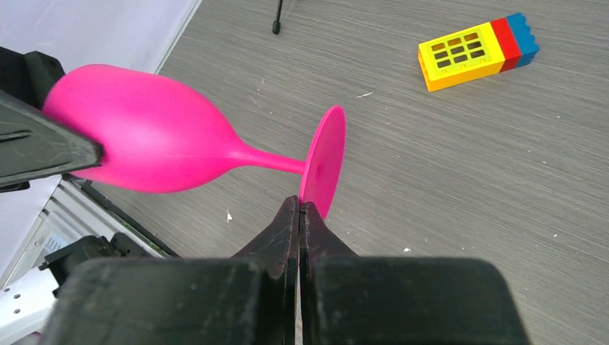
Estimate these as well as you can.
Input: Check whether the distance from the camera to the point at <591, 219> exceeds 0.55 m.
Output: no
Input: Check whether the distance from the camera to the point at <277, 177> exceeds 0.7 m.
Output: no
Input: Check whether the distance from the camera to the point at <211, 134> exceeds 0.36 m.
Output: no
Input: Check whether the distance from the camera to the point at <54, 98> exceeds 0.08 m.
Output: yes
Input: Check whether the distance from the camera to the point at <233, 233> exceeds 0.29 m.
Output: yes
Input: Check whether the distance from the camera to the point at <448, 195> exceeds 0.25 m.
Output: yes
